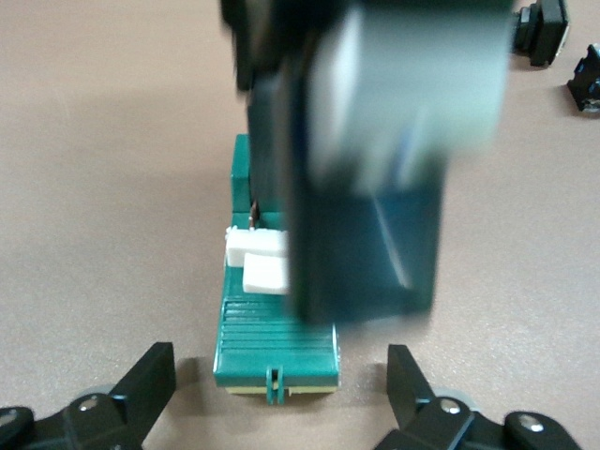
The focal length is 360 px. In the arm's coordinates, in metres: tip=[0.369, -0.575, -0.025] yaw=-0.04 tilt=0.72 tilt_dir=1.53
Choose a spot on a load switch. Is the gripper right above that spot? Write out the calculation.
Load switch: at (277, 323)
Spot straight below the gripper: (280, 366)
Error right in the image ≈ 0.002 m
Error up in the image ≈ 0.003 m
Image right, in the arm's axes = (cos(yaw), sin(yaw)) = (cos(-0.04), sin(-0.04)) = (0.999, -0.040)
Image up, in the arm's axes = (-sin(yaw), cos(yaw)) = (0.040, 0.999)
Move = error right · image right + error up · image up = 0.002 · (0.999, -0.040) + 0.003 · (0.040, 0.999) = (0.002, 0.003) m
Goal = tip + move = (0.369, -0.575) + (0.002, 0.003) = (0.371, -0.572) m
Distance to move = √(0.002² + 0.003²) = 0.004 m
Lined up (within 0.02 m)? 0.004 < 0.02, so yes
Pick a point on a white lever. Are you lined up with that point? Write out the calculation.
White lever: at (258, 262)
Spot straight below the gripper: (280, 366)
Error right in the image ≈ -0.005 m
Error up in the image ≈ 0.021 m
Image right, in the arm's axes = (cos(yaw), sin(yaw)) = (cos(-0.04), sin(-0.04)) = (0.999, -0.040)
Image up, in the arm's axes = (-sin(yaw), cos(yaw)) = (0.040, 0.999)
Move = error right · image right + error up · image up = -0.005 · (0.999, -0.040) + 0.021 · (0.040, 0.999) = (-0.004, 0.021) m
Goal = tip + move = (0.369, -0.575) + (-0.004, 0.021) = (0.365, -0.554) m
Distance to move = √((-0.004)² + 0.021²) = 0.021 m
Lined up (within 0.02 m)? 0.021 ≥ 0.02, so no
